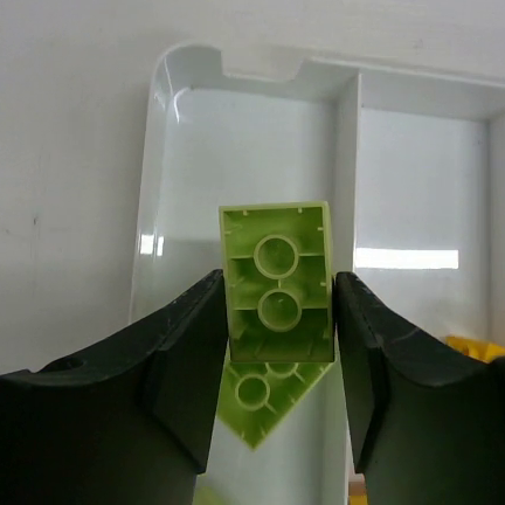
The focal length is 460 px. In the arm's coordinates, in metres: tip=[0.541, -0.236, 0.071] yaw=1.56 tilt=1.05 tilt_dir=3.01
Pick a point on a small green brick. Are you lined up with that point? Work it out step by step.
Small green brick: at (275, 244)
Going straight down, the gripper lands at: (289, 280)
Offset right in the image: about -0.006 m
Offset up in the image: about 0.010 m
Image right, in the arm's axes = (cos(yaw), sin(yaw)) = (cos(1.56), sin(1.56)) = (0.011, 1.000)
Image up, in the arm's axes = (-sin(yaw), cos(yaw)) = (-1.000, 0.011)
Move = offset right * image right + offset up * image up = -0.006 * (0.011, 1.000) + 0.010 * (-1.000, 0.011) = (-0.010, -0.006) m
Goal = tip + move = (0.541, -0.236) + (-0.010, -0.006) = (0.531, -0.242) m
Distance to move = sqrt((-0.010)^2 + (-0.006)^2) = 0.012 m
Lined up (within 0.02 m)? 0.012 < 0.02, so yes
